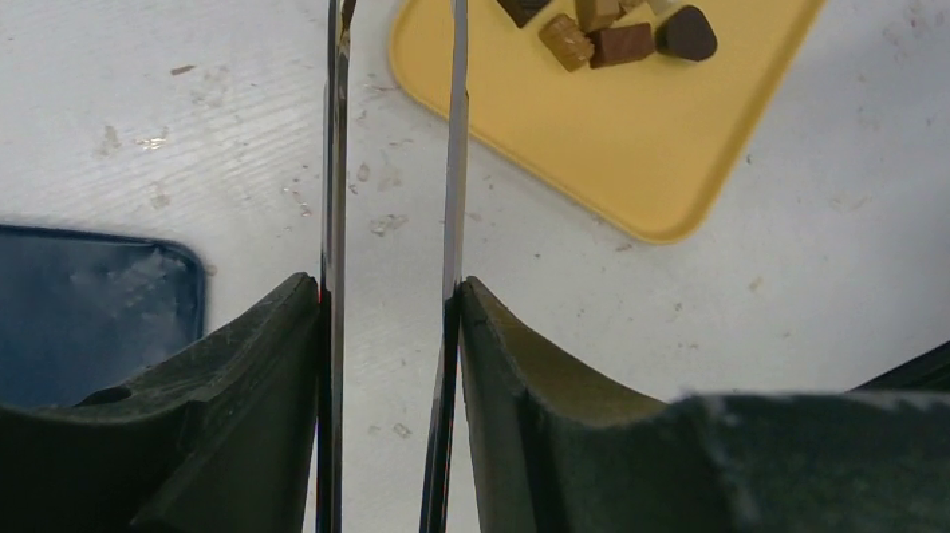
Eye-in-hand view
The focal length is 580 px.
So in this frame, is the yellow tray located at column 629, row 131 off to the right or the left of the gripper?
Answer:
Right.
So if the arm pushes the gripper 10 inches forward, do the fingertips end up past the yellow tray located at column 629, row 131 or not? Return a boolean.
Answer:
True
